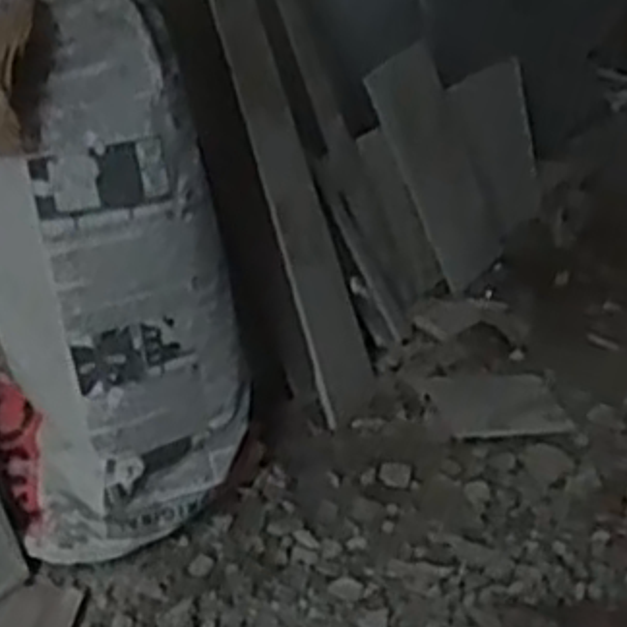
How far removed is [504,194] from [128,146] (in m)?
0.750

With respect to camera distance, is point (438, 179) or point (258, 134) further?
point (438, 179)

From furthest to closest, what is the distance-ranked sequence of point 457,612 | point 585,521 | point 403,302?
1. point 403,302
2. point 585,521
3. point 457,612

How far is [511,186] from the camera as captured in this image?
1583 millimetres

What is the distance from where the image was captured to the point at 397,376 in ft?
4.219

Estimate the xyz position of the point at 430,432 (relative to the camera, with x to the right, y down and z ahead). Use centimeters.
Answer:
(11.6, 11.8, 118.7)

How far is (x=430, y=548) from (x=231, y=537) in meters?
0.176

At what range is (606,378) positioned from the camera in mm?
1283

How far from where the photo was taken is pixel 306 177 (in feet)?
4.187

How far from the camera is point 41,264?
94.0 centimetres

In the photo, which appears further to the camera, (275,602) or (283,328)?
(283,328)

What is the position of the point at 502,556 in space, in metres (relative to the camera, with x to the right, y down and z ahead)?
(0.162, 0.209, 1.026)

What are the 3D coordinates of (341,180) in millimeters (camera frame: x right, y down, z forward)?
(31, -147, 1347)

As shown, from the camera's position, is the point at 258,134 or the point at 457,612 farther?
the point at 258,134

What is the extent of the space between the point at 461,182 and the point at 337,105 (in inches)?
9.06

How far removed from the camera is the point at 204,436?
1023 mm

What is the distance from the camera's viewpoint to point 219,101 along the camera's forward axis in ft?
3.960

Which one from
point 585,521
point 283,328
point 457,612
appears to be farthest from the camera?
point 283,328

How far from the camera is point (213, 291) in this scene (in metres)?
1.010

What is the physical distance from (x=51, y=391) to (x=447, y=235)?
66.5cm

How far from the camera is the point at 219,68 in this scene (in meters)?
1.202

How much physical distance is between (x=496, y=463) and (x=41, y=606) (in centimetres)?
45.1

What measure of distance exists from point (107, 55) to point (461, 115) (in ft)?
2.206
